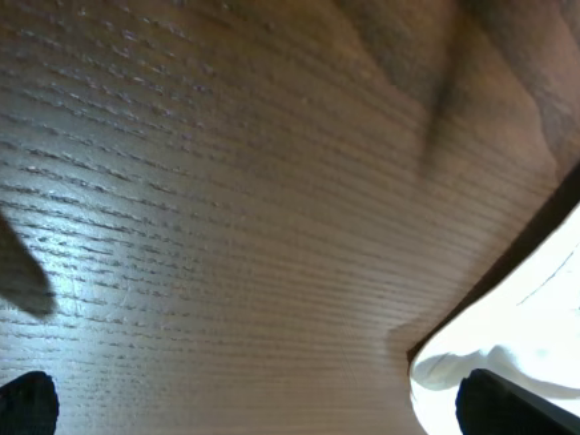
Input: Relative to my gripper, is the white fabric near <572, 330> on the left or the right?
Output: right
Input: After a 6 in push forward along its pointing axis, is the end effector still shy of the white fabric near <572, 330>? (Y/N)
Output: N
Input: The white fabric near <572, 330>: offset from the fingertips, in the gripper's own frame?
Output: 5.0 in right / 1.5 in down / 2.7 in forward
